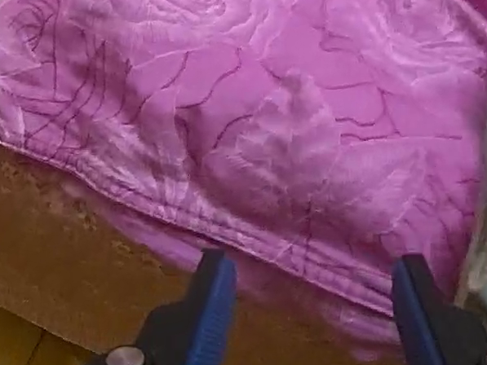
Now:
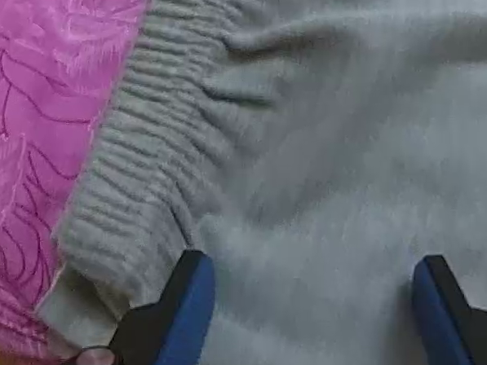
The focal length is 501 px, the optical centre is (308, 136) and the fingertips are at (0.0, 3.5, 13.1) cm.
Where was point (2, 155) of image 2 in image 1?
[401, 154]
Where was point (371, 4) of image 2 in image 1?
out of view
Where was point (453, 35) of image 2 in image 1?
out of view
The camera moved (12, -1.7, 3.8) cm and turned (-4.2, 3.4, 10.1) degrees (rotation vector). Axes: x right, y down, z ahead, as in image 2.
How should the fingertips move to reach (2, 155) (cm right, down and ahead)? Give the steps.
In image 1: (401, 154)
Lens distortion: too large to triangulate
Estimated depth ≈ 13.9 cm
Right of the camera ≈ -9.8 cm
Down from the camera ≈ 0.6 cm
Offset = (right, down, depth) - fingertips = (-9.8, 0.6, 13.9) - (0.0, 3.5, 13.1) = (-9.8, -2.9, 0.8) cm
Between the fingers? no
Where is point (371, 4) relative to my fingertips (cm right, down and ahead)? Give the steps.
In image 1: out of view, so can't triangulate
Estimated depth ≈ 14.4 cm
Right of the camera = (x - centre x) * depth / focal length = (371 - 308) * 14.4 / 501 = 1.8 cm
Down from the camera = (y - centre y) * depth / focal length = (4 - 136) * 14.4 / 501 = -3.8 cm
Offset = (right, down, depth) - fingertips = (1.8, -3.8, 14.4) - (0.0, 3.5, 13.1) = (1.8, -7.3, 1.3) cm
Between the fingers? no
